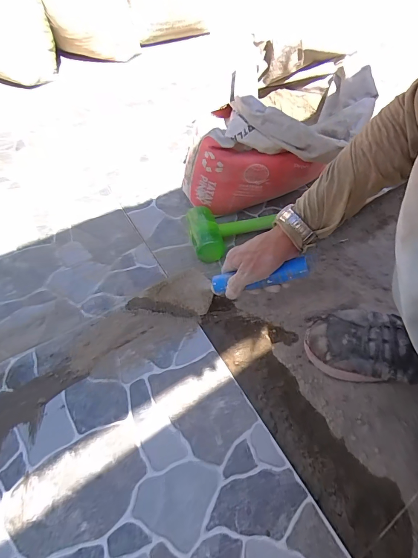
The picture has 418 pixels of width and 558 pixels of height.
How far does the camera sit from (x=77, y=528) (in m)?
0.45

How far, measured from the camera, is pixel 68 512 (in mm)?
460

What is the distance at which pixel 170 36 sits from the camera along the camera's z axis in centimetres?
121.3

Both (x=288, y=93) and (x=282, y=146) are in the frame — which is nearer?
(x=282, y=146)

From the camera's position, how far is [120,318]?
0.60 meters

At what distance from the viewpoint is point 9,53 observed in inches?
40.18

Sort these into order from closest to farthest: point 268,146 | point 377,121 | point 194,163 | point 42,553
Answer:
1. point 377,121
2. point 42,553
3. point 268,146
4. point 194,163

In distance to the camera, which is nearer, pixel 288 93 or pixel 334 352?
pixel 334 352

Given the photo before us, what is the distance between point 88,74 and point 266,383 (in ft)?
4.14

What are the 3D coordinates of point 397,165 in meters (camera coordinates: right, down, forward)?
(0.239, -0.145, 0.374)

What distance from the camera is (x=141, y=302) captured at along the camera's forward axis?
23.74 inches

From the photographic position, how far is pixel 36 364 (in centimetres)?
56.9

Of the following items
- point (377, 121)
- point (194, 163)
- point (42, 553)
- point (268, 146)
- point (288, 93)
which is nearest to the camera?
point (377, 121)

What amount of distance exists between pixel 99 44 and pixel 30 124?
42.1 cm

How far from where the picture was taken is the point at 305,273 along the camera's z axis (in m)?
0.45

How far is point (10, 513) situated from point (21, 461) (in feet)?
0.18

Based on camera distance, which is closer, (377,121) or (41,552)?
(377,121)

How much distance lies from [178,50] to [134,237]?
102.6 cm

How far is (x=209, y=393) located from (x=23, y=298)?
1.290ft

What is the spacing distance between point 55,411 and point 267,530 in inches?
13.29

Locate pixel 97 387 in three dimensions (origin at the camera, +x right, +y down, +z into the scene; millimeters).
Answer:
(-170, 164, 539)

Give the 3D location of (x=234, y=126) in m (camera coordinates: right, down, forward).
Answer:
(0.049, -0.282, 0.559)

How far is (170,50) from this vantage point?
4.090 feet
